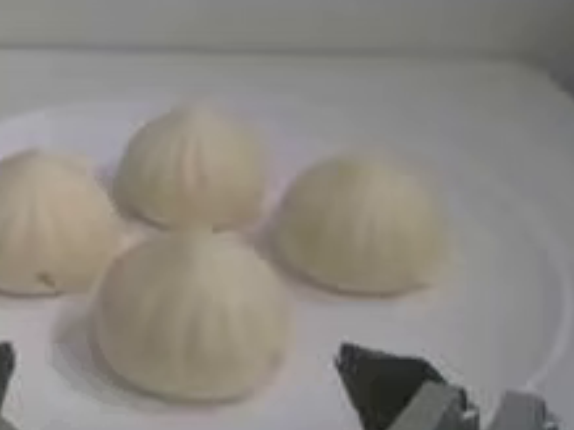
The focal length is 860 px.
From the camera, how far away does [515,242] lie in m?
0.43

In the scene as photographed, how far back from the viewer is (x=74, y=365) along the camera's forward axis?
34.0 centimetres

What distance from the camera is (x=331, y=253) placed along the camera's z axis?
15.22 inches

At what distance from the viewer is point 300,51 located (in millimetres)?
696

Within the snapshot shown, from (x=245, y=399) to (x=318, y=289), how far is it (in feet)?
0.27

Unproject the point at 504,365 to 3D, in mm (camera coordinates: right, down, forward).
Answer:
(83, 59, 362)

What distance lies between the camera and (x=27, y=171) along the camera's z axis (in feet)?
1.21

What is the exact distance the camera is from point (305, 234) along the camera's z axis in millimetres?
393

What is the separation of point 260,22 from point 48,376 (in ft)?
1.35

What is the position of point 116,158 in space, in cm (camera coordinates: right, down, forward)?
(-9.8, -3.2, 48.3)

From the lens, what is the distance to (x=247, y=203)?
0.42 m

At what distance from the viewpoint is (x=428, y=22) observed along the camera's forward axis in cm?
69.8

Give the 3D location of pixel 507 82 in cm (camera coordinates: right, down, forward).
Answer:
(16.9, -10.5, 70.9)

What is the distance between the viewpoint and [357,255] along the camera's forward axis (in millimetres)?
384

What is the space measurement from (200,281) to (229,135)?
4.76 inches
